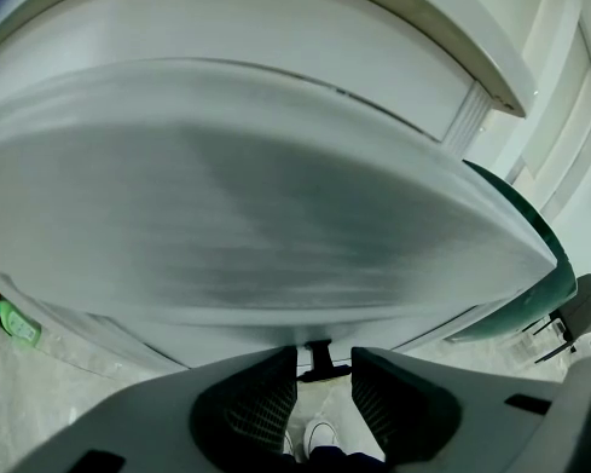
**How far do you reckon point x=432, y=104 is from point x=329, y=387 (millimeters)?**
Just about 707 millimeters.

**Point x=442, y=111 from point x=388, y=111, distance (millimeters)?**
Roughly 68 millimeters.

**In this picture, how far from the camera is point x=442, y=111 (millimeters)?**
Looks like 147 millimeters.

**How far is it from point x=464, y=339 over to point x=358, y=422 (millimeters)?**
Roughly 651 millimeters.

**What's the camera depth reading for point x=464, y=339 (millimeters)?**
Point x=464, y=339 sits about 559 millimeters away.

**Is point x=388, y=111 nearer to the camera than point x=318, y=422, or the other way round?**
point x=388, y=111

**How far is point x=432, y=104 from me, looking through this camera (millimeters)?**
Its depth is about 144 millimeters.

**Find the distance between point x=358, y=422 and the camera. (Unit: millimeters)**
Maybe 378 millimeters.

